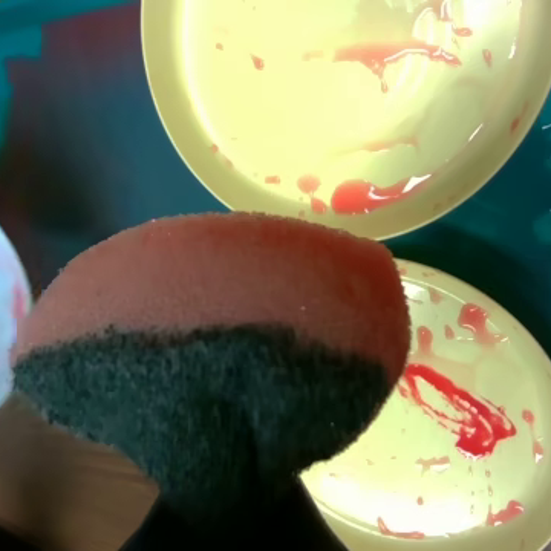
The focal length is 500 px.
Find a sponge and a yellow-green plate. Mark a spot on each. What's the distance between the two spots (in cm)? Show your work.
Sponge: pixel (215, 339), depth ≈ 6.9 cm
Yellow-green plate: pixel (348, 107), depth ≈ 23.8 cm
Gap in the image plane ≈ 10.6 cm
Depth gap = 23.8 - 6.9 = 16.9 cm
Distance = √(gap in the image plane² + depth gap²) = √(10.6² + 16.9²) = 19.9 cm
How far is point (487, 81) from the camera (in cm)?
20.6
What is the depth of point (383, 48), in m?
0.220
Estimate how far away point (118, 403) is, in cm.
7.2
